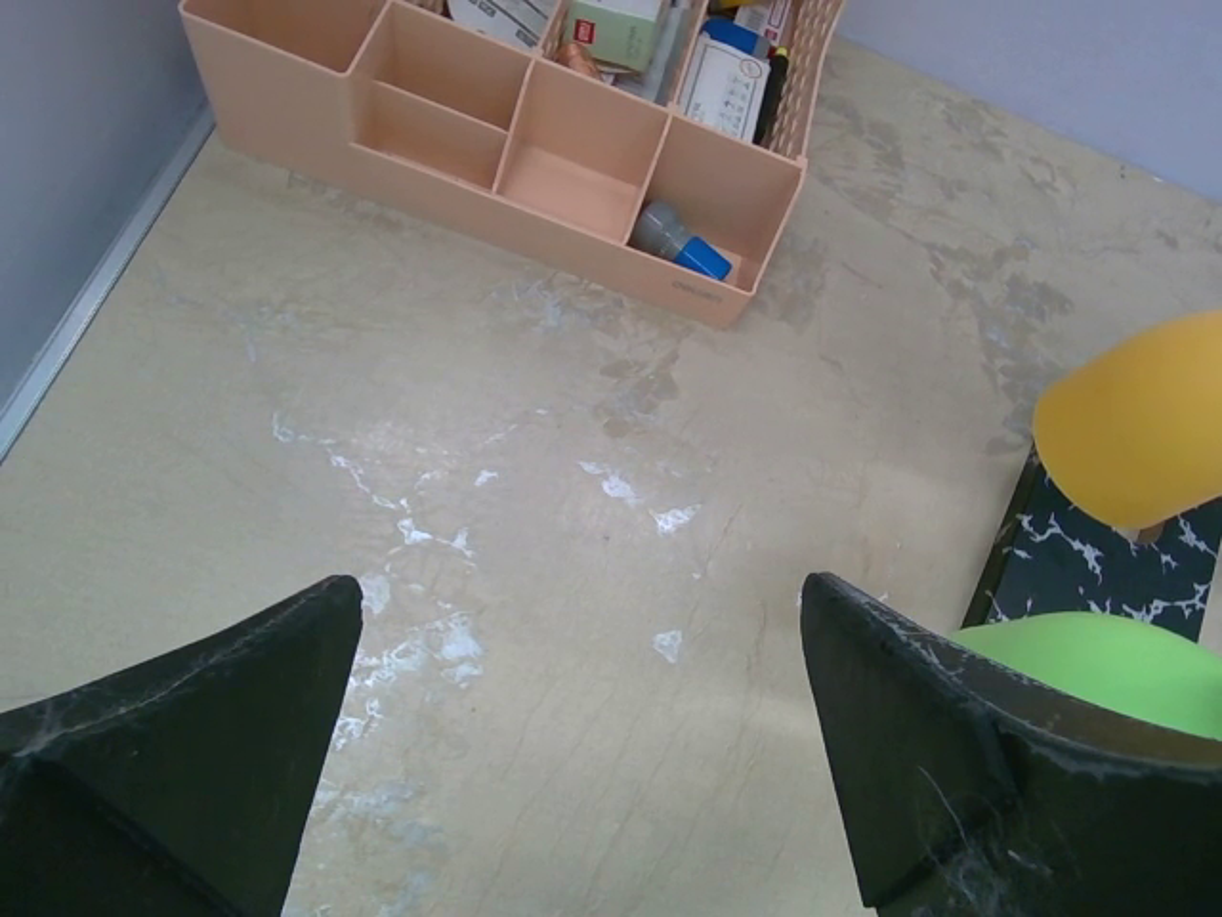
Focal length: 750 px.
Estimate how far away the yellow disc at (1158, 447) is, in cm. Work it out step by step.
Physical span ≈ 7.6 cm
Edges: (1114, 349), (1187, 509)
Span in pixels = √((1187 − 1114)² + (509 − 349)²) = 176 px
Distance from the camera = focal length × physical span ÷ span in pixels = 750 × 7.6 ÷ 176 = 32.4 cm
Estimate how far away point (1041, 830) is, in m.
0.068
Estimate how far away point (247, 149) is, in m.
0.431
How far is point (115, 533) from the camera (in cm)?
35.0
